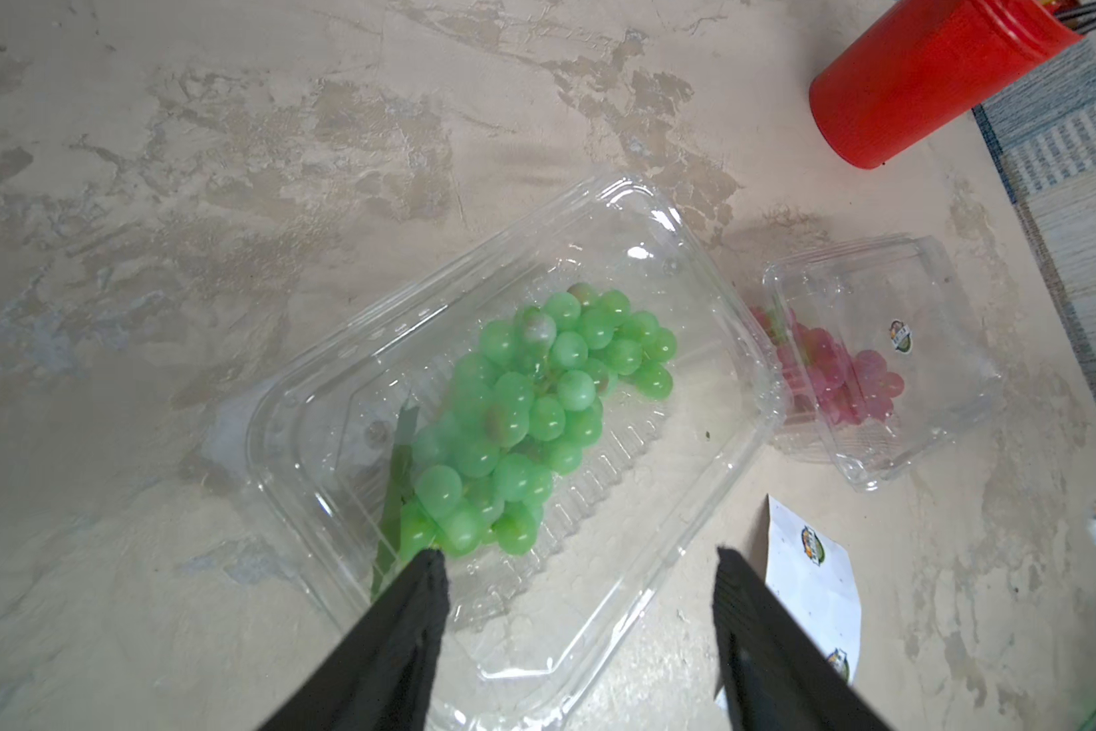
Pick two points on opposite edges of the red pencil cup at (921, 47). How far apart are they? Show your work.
Physical size ≈ 10.0 cm
Endpoints: (891, 8), (970, 108)
Apparent size = sqrt((970 - 891)^2 + (108 - 8)^2) = 127 px
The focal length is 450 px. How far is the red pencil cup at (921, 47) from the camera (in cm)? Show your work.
Distance from the camera = focal length * physical size / apparent size = 450 * 10.0 / 127 = 35.4 cm
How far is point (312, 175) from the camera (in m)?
0.236
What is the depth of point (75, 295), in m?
0.186
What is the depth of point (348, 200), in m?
0.240
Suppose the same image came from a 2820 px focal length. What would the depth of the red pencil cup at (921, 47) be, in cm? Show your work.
Distance from the camera = focal length * physical size / apparent size = 2820 * 10.0 / 127 = 222.0 cm
